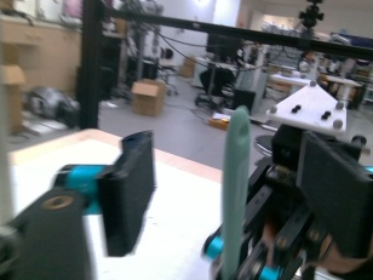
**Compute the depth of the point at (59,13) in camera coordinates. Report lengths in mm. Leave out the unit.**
3157

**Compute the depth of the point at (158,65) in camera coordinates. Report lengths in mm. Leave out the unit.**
3775

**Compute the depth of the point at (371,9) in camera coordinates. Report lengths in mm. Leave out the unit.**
4074

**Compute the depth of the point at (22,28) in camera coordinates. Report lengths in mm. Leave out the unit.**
2406

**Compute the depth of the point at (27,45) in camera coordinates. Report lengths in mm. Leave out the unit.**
2497

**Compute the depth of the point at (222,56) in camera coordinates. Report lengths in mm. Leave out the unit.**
3672

